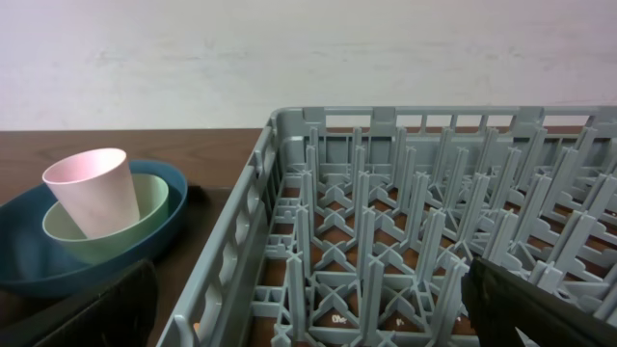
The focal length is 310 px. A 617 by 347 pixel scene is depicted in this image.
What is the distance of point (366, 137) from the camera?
416 millimetres

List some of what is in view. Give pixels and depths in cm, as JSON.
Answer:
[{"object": "cup", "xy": [92, 193], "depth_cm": 29.9}]

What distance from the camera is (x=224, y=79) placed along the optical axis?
57.6 cm

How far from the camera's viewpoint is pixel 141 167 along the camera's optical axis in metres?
0.40

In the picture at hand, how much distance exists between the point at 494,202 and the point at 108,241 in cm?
40.7

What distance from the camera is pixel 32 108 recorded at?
0.65 meters

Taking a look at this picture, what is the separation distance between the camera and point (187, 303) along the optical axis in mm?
166

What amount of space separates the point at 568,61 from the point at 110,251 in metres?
0.70

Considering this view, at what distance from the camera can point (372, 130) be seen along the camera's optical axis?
408mm

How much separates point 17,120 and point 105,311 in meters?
0.83

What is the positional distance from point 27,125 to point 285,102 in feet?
1.87

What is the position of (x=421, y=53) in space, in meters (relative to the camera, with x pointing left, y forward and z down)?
(-0.194, 0.520, -0.198)

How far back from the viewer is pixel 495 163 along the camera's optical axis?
1.258 ft

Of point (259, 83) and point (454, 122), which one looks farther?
point (259, 83)

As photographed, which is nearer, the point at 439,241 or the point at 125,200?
the point at 439,241

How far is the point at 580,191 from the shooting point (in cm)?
36.6

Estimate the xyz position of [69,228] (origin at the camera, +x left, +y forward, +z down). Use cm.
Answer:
(24.5, 32.2, 5.9)

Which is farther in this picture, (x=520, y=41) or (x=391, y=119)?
(x=520, y=41)
